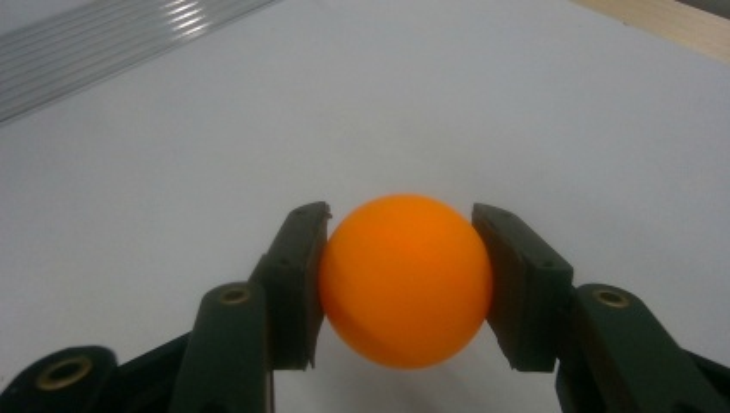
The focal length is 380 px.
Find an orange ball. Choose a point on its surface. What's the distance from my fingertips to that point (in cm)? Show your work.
Where the fingertips would meet: at (393, 228), depth ≈ 11.2 cm
Orange ball: at (403, 267), depth ≈ 7.1 cm
Forward = object depth - fingertip depth = 7.1 - 11.2 = -4.1 cm
Right of the fingertips ≈ -0.1 cm
Down from the fingertips ≈ 0.5 cm
Straight-line distance = sqrt(forward^2 + right^2 + down^2) = sqrt((-4.1)^2 + (-0.1)^2 + 0.5^2) = 4.1 cm
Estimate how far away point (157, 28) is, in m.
0.253
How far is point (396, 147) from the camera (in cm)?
19.0
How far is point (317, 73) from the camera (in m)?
0.224
